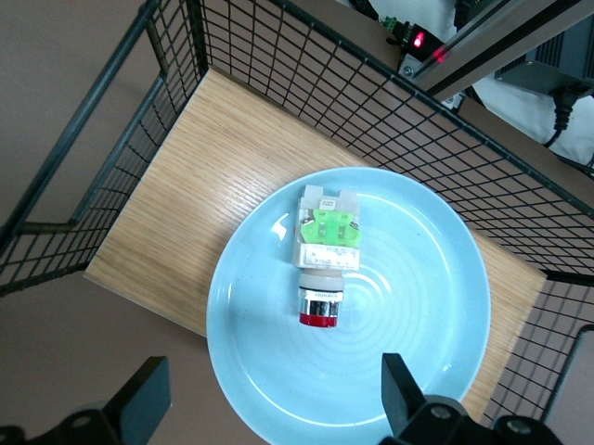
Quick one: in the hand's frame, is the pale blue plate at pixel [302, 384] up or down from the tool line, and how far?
Down 0.046 metres.
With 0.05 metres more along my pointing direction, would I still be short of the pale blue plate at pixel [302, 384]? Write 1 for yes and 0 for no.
1
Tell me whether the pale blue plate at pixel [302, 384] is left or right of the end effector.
Right.
